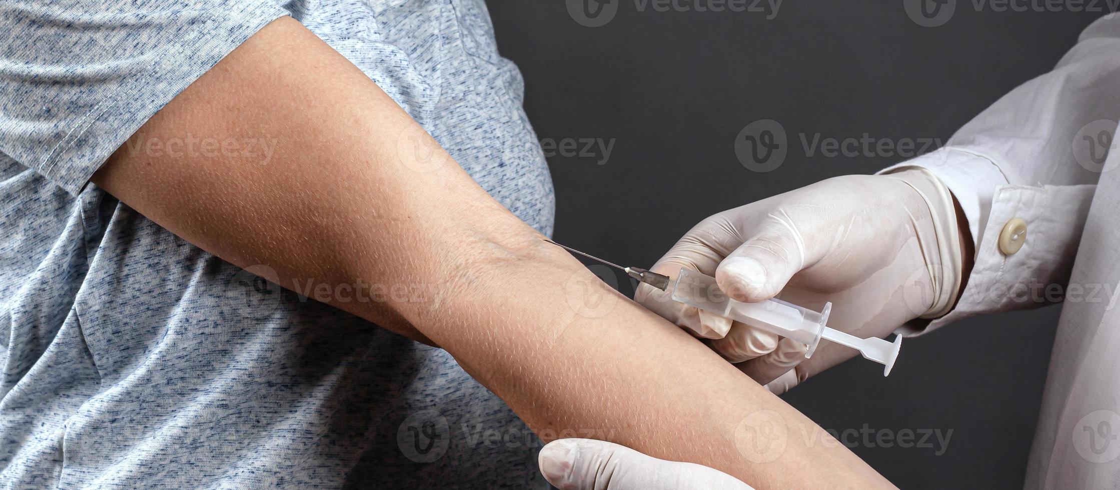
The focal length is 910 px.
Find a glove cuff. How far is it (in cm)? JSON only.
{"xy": [940, 238], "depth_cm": 42.2}
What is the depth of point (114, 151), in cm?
30.2
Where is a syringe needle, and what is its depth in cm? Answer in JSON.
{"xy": [629, 271], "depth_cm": 33.2}
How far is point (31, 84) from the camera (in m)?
0.302
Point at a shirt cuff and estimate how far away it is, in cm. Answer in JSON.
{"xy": [990, 222], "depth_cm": 41.2}
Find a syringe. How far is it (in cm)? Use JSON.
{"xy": [764, 313], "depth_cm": 33.3}
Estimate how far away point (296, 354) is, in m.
0.352
